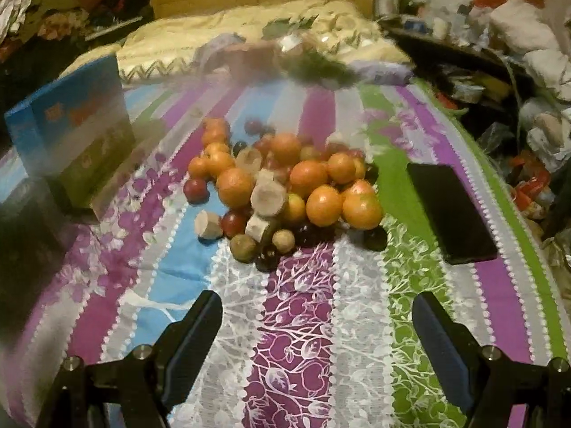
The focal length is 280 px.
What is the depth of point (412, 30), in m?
0.94
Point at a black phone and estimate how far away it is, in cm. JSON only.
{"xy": [462, 233], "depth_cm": 27.9}
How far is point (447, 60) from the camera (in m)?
0.98
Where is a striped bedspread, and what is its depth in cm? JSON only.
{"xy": [315, 411], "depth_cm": 16.5}
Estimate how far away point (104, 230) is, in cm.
26.9
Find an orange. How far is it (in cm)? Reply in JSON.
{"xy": [323, 205], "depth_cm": 26.2}
